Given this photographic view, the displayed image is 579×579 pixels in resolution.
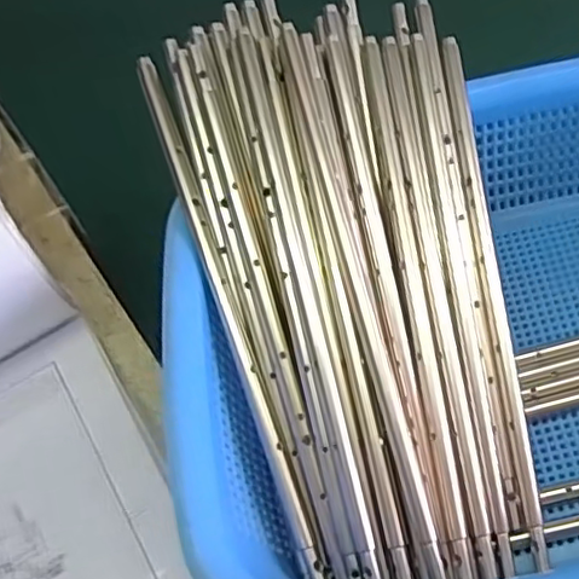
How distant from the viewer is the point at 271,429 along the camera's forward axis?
271 millimetres

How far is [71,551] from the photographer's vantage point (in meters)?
0.30

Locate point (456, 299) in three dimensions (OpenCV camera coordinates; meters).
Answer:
(0.067, 0.004, 0.275)

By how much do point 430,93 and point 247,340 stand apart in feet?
0.41

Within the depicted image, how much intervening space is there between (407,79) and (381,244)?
7.2 cm

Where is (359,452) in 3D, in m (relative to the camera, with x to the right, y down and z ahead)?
(0.026, 0.060, 0.256)

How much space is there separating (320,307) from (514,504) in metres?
0.11

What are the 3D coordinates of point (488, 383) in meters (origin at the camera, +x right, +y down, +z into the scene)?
(0.079, 0.037, 0.268)

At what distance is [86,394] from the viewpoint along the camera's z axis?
34.0 cm

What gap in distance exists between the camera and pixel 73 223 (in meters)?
0.41

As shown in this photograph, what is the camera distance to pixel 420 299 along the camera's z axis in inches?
10.74

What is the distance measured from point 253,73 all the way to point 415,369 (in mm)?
129

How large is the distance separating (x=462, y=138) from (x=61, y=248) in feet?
0.72

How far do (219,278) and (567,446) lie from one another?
0.16m

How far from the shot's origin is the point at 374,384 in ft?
0.86

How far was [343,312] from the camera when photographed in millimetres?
270

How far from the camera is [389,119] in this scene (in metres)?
0.29

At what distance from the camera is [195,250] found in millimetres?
290
